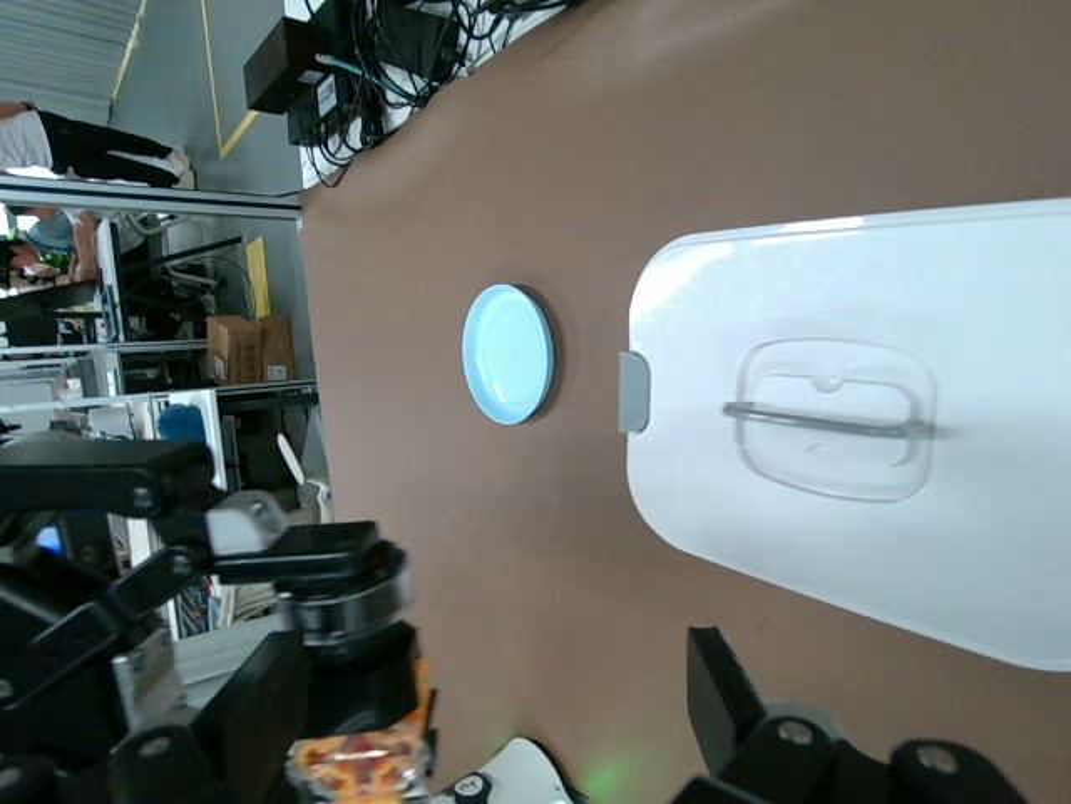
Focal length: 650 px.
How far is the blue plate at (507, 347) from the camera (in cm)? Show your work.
True span ~ 18.4 cm
Edge pixels: (507, 285), (507, 424)
Span in the image = 424 - 285 = 139 px
Depth = focal length * true span / span in the image = 650 * 18.4 / 139 = 86.0 cm
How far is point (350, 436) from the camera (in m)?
1.306
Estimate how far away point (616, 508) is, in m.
0.756
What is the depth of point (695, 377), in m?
0.470
